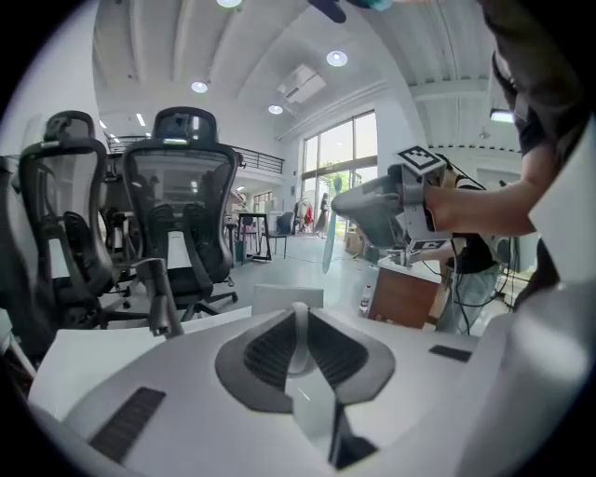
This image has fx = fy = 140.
Along the viewing direction, how far away is the spot at (311, 129)?
A. 4.58 metres
B. 10.06 metres
C. 2.09 metres
D. 0.95 metres
-> A
Guess how far the spot at (240, 257) is from the lens.
A. 1.97 metres
B. 1.26 metres
-> A
how far away is the spot at (240, 257) from the spot at (322, 163)
A. 4.55 metres
B. 1.34 metres
C. 2.47 metres
-> A
What is the distance between the spot at (199, 151) and the spot at (357, 171), measured point to point?
A. 2.34 metres
B. 4.53 metres
-> B
